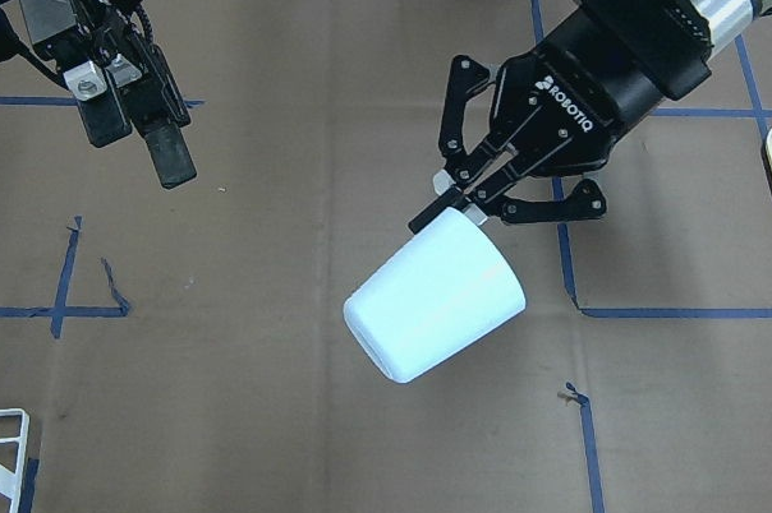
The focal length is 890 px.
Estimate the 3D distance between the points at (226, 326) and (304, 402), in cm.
10.5
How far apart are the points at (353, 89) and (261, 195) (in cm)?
16.3
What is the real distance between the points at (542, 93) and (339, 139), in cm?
45.6
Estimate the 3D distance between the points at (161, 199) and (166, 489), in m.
0.287
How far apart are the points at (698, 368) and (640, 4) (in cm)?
50.8
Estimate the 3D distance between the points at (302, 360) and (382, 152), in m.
0.239
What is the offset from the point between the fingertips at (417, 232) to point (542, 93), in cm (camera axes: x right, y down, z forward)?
7.3, -8.1, -0.7
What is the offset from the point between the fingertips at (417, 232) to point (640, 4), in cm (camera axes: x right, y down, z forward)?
10.9, -11.8, -8.4
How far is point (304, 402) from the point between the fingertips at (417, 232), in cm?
34.4
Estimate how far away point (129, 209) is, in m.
0.900
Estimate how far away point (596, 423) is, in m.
0.813
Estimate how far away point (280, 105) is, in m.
0.963
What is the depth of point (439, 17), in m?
1.040
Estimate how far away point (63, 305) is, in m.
0.844
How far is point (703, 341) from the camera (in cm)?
86.0
